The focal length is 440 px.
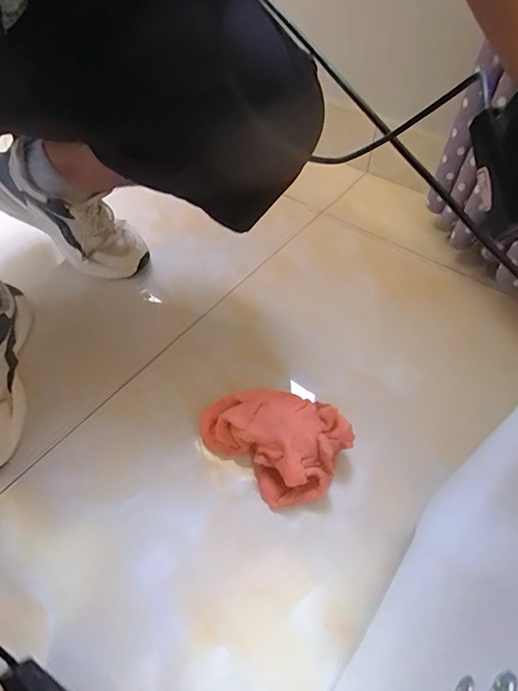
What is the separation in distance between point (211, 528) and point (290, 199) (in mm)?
618

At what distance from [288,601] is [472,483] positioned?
228 mm

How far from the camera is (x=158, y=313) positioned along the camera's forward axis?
764 millimetres

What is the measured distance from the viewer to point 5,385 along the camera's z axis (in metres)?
0.56

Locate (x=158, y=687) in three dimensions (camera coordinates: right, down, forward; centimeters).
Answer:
(-9.3, 31.8, 42.7)

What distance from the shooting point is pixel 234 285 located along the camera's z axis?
786mm

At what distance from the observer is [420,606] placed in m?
0.42

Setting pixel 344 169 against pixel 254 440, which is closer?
pixel 254 440

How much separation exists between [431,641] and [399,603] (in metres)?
0.04

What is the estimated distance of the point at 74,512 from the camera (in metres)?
0.51

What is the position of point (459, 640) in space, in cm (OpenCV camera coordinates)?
(17.8, 26.0, 39.4)

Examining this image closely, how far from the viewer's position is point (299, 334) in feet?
2.31

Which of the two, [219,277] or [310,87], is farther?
[219,277]

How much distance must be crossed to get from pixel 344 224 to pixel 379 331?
0.25 metres

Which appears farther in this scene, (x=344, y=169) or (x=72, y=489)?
(x=344, y=169)

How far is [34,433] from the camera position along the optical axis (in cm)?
59.2

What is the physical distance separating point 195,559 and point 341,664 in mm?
177

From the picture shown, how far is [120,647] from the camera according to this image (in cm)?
44.3

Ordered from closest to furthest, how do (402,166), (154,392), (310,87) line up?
(310,87) < (154,392) < (402,166)

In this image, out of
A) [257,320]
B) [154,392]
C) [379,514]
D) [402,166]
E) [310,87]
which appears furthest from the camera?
[402,166]

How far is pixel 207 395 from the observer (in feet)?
2.04

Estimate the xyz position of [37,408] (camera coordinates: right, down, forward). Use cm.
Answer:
(-30.1, 8.5, 61.6)

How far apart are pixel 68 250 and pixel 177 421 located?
1.139 feet
